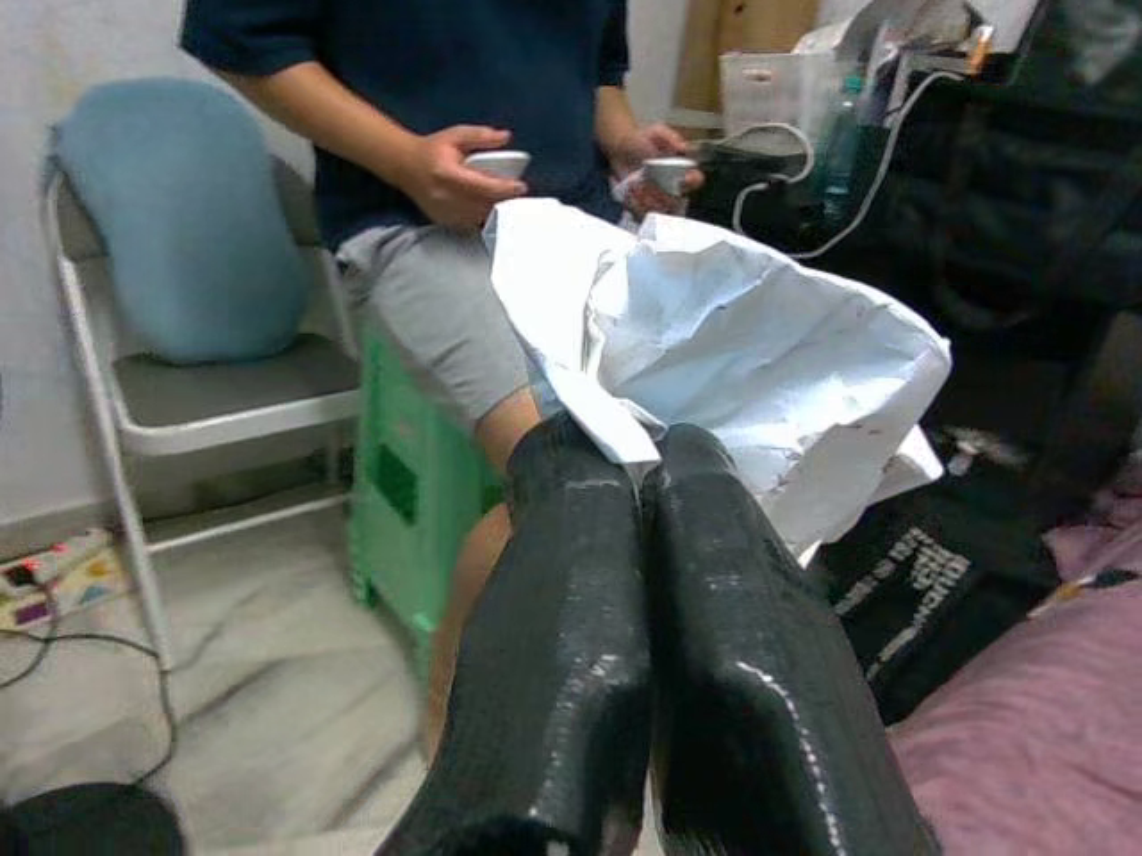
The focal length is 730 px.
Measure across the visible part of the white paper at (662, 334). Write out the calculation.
Physical size ≈ 8.7 cm
Opposite edges: (494, 251), (940, 472)
Size in pixels = √((940 - 494)² + (472 - 251)²) = 498 px
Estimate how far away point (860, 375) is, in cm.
10.6
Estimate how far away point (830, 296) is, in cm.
10.3
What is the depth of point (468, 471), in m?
0.918
